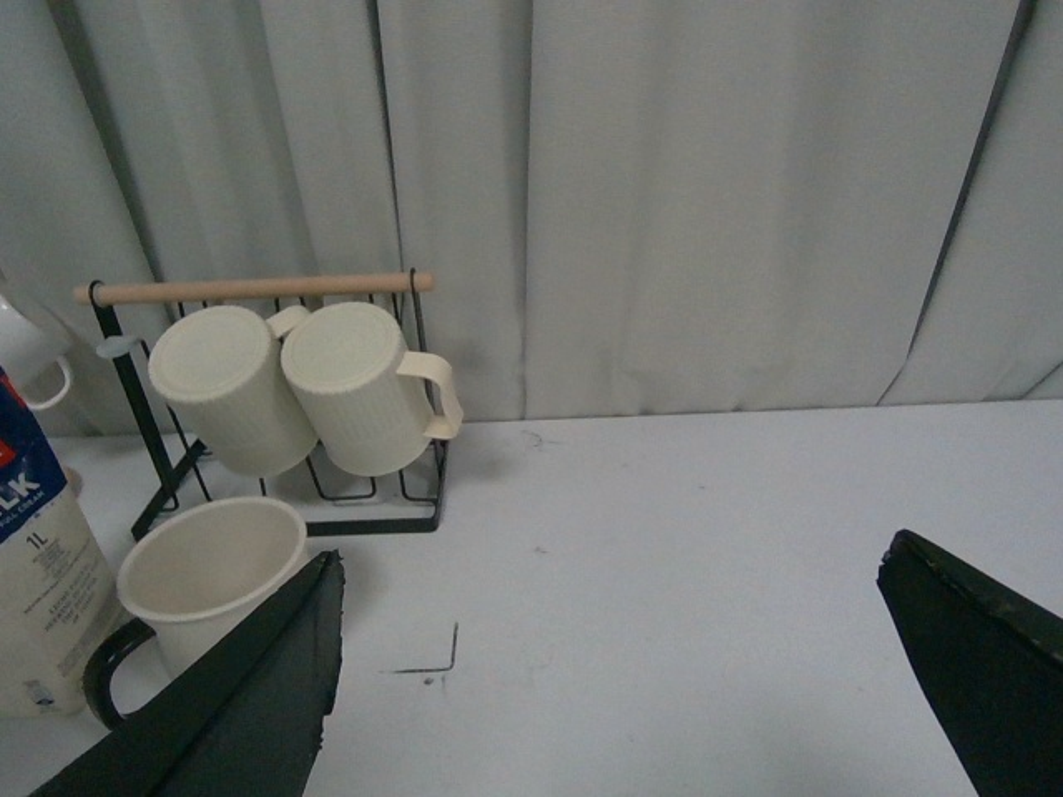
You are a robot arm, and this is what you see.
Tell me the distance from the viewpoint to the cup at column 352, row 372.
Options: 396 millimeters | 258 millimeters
396 millimeters
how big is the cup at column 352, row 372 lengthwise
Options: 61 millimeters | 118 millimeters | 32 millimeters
118 millimeters
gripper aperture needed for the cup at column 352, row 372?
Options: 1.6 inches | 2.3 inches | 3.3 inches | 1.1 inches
3.3 inches
